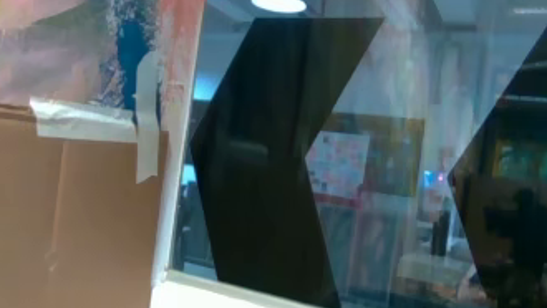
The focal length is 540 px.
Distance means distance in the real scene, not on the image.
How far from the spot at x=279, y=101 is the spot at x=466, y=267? My estimate is 34.9 cm.
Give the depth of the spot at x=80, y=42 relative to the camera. Estimated at 66.8 cm.
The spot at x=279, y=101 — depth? 82.4 cm.
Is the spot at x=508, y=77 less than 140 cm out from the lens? yes
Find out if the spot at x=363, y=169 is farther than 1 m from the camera no
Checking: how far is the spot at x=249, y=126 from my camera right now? The depth is 84.2 cm.
